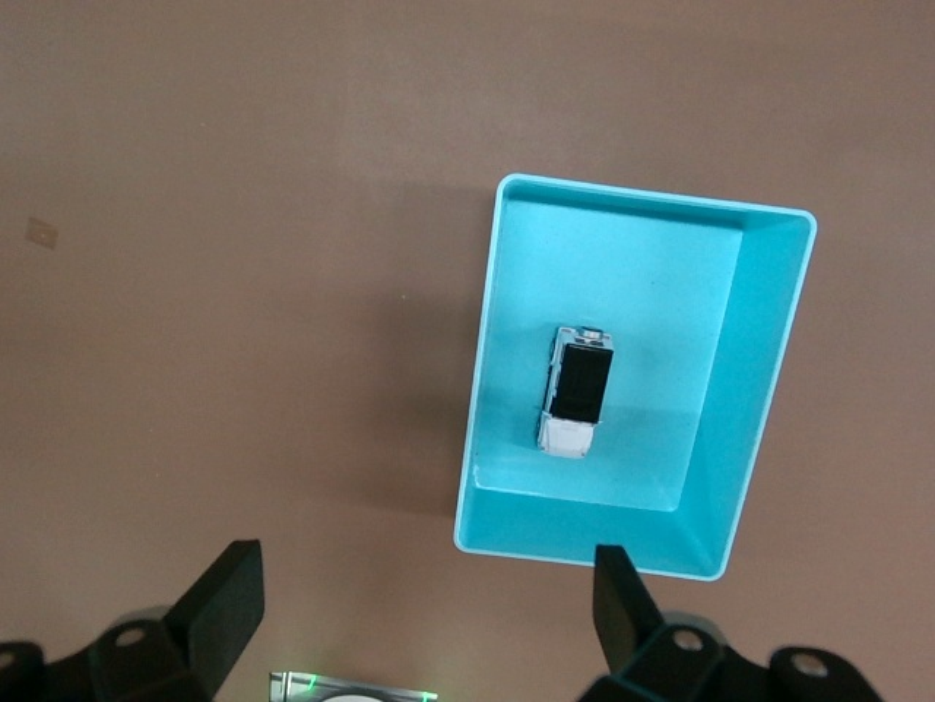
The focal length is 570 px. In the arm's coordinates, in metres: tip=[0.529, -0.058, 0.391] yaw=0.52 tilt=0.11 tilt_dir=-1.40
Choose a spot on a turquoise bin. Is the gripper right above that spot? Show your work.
Turquoise bin: at (693, 278)
Spot straight below the gripper: (470, 326)
Gap right in the image ≈ 0.209 m
Gap up in the image ≈ 0.044 m
Image right, in the arm's axes = (cos(yaw), sin(yaw)) = (cos(0.52), sin(0.52)) = (0.868, 0.497)
Image up, in the arm's axes = (-sin(yaw), cos(yaw)) = (-0.497, 0.868)
Move = gap right × image right + gap up × image up = 0.209 × (0.868, 0.497) + 0.044 × (-0.497, 0.868) = (0.160, 0.142) m
Goal = tip + move = (0.529, -0.058) + (0.160, 0.142) = (0.689, 0.084) m
Length of the move = √(0.160² + 0.142²) = 0.214 m
Lined up (within 0.02 m)? 0.214 ≥ 0.02, so no
